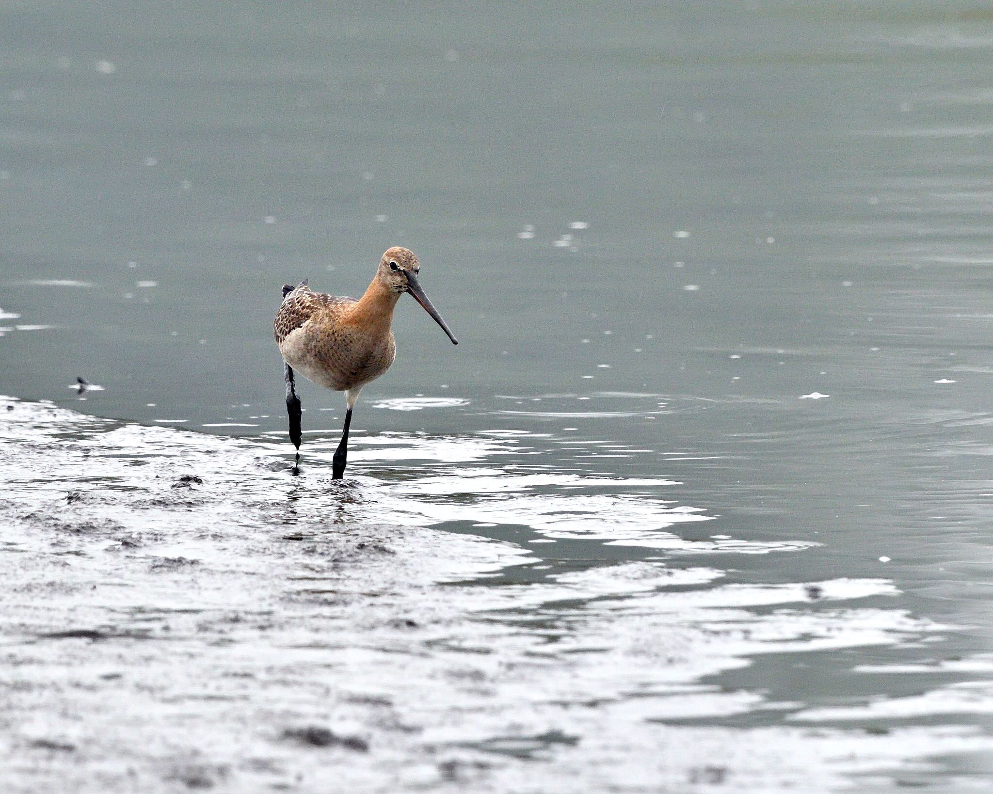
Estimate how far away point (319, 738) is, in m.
9.969
